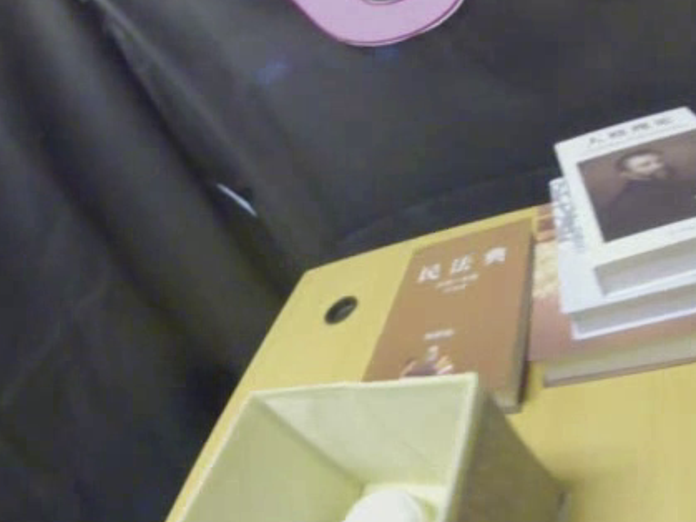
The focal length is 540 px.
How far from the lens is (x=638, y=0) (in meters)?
0.596

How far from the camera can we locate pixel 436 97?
837 mm

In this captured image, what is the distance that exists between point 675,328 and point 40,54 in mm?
1141

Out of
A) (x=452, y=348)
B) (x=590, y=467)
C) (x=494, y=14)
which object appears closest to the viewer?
(x=590, y=467)

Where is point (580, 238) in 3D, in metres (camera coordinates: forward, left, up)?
(0.478, -0.214, 0.031)

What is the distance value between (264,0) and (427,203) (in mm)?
516

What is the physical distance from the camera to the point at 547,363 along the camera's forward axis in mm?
446

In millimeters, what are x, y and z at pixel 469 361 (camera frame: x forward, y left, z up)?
(477, -109, -103)

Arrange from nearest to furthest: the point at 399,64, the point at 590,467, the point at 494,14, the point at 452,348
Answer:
the point at 590,467 < the point at 452,348 < the point at 494,14 < the point at 399,64

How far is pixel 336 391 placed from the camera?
1.130ft

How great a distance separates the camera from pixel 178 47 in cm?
94.6

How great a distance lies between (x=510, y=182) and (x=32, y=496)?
95.0 cm

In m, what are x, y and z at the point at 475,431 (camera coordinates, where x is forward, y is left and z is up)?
(0.250, -0.062, -0.095)

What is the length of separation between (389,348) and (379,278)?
235mm

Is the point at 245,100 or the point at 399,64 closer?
the point at 399,64

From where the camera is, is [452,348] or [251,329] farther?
[251,329]

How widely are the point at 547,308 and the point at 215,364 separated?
675 millimetres

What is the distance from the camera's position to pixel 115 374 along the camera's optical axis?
83.0 centimetres

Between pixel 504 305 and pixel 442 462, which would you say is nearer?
pixel 442 462

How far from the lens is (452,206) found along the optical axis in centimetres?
94.6

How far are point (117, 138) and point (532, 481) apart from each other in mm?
939

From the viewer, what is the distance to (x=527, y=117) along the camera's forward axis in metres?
0.791

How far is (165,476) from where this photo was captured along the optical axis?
0.816 metres
